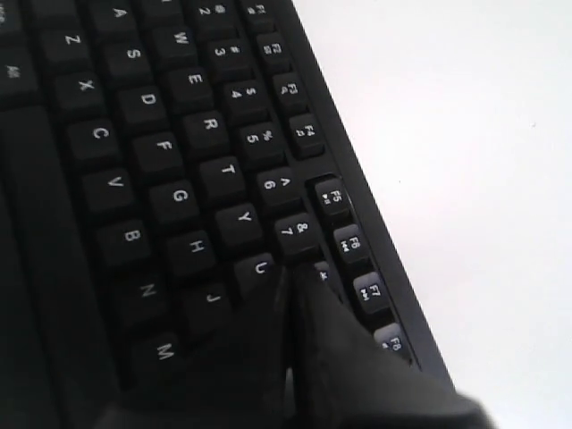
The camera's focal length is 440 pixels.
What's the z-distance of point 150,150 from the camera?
15.7 centimeters
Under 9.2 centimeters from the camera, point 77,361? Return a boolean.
false
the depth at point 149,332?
14.0 centimeters
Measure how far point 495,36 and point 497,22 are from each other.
1.1 centimeters
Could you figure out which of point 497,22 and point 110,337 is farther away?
point 497,22
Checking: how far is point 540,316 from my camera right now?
21.2 centimeters
